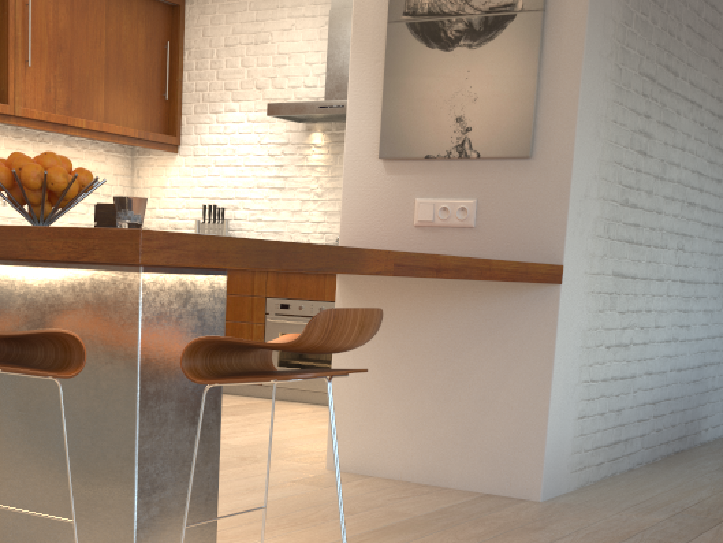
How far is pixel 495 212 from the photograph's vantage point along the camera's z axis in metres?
4.85

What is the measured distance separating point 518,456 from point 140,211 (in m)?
2.19

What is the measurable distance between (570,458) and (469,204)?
111cm

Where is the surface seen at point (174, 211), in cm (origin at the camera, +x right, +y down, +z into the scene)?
(-140, -44, 909)

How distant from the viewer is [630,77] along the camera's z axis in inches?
204

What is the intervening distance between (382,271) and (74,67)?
5222mm

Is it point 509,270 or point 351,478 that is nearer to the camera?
point 509,270

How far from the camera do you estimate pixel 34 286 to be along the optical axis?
10.6ft

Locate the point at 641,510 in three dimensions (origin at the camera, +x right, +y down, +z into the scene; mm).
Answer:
(1092, 925, 4643)

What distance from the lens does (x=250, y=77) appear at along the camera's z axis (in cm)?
877

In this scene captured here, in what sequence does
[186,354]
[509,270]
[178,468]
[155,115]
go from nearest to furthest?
[186,354] < [178,468] < [509,270] < [155,115]

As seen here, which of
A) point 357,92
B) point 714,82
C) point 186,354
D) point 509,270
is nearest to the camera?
point 186,354

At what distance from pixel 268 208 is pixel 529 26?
4107 mm

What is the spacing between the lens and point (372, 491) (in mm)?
4706

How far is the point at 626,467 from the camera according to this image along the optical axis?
5.64m

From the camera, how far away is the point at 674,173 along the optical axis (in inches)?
230

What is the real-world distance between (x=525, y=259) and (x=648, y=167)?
1020mm

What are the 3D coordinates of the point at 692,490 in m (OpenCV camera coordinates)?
(1.44, 0.95, 5.21)

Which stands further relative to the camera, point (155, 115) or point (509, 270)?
point (155, 115)

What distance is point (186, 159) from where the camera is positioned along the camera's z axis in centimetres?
904

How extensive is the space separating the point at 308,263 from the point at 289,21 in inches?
227

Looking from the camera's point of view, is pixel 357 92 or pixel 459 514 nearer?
pixel 459 514

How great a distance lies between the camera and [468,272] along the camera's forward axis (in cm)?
396
